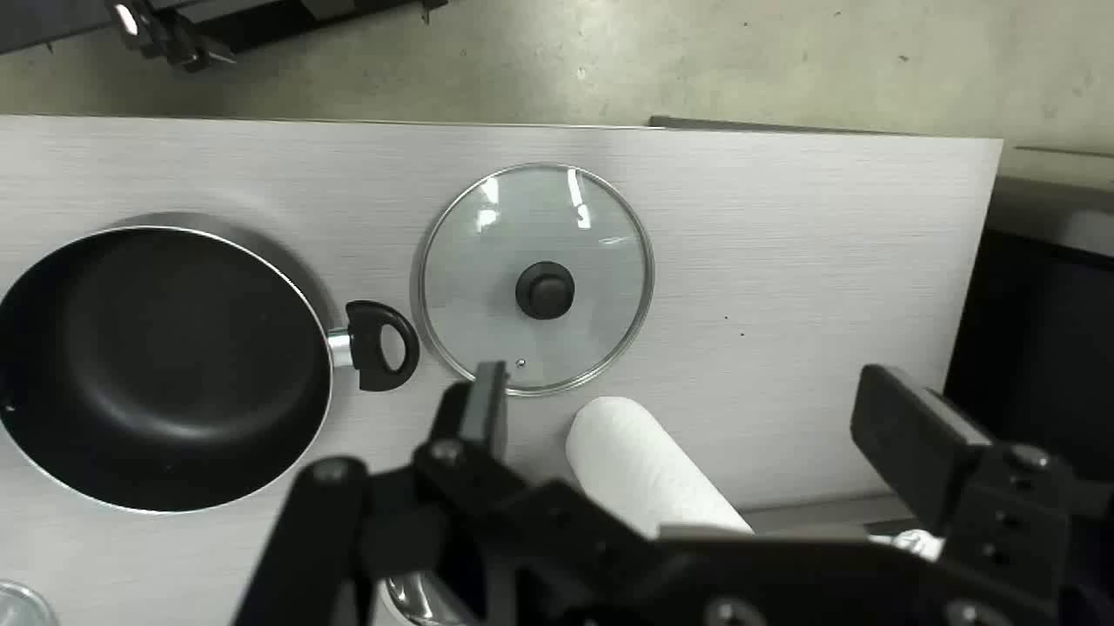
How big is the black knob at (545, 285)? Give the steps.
Actual span ≈ 5.7 cm
Edge pixels: (545, 261), (545, 319)
Span in the image = 319 - 261 = 58 px
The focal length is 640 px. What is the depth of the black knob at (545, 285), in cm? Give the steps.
Depth = focal length * actual span / span in the image = 640 * 5.7 / 58 = 62.9 cm
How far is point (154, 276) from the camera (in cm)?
57.6
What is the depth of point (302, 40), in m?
1.393
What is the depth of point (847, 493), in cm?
86.1
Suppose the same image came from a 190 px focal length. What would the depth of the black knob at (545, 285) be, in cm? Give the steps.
Depth = focal length * actual span / span in the image = 190 * 5.7 / 58 = 18.7 cm
